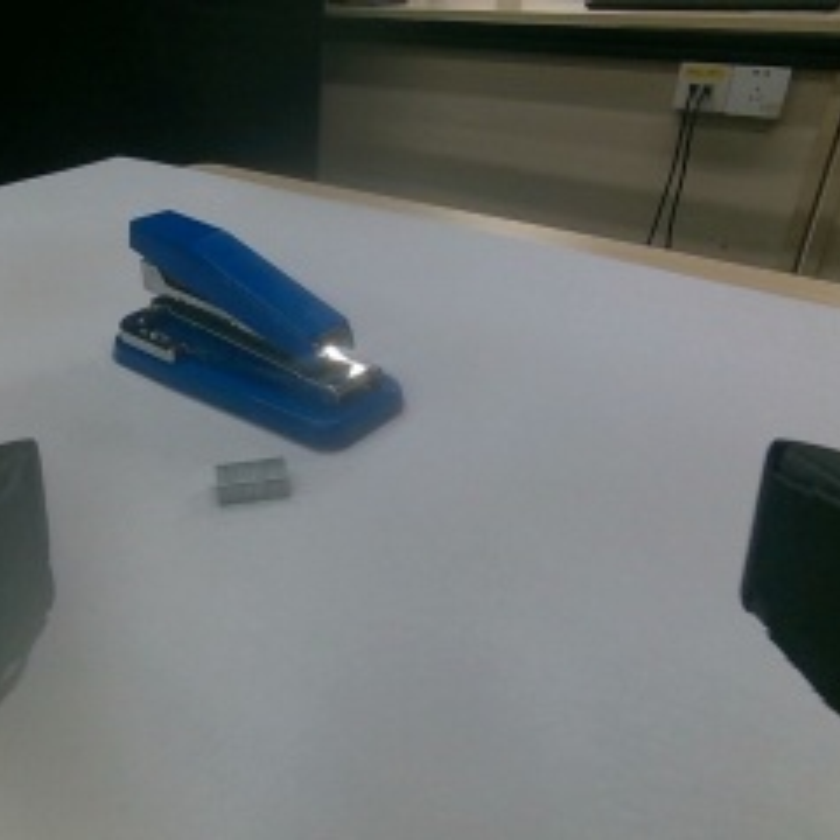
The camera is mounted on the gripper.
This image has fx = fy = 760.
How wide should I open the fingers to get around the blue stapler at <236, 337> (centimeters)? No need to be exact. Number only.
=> 6
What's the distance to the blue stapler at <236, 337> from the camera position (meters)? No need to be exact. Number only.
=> 0.31
